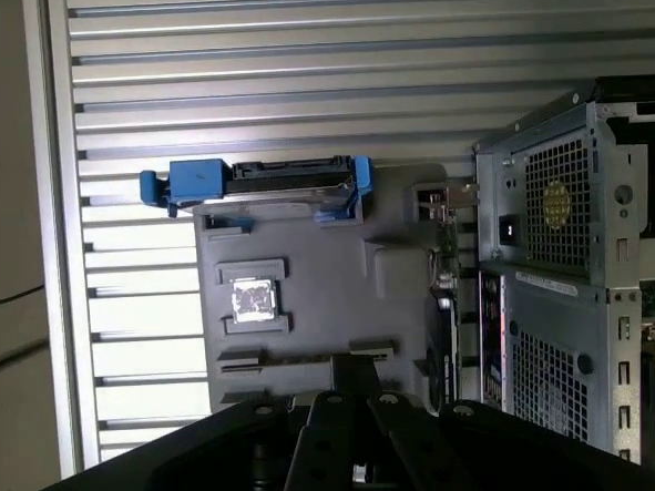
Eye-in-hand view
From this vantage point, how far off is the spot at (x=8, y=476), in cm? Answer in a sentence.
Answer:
The spot at (x=8, y=476) has a depth from the camera of 119.6 centimetres.
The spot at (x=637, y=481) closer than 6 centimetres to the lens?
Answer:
Nope
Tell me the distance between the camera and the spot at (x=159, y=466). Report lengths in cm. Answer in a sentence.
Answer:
From the lens, the spot at (x=159, y=466) is about 8.5 centimetres away.
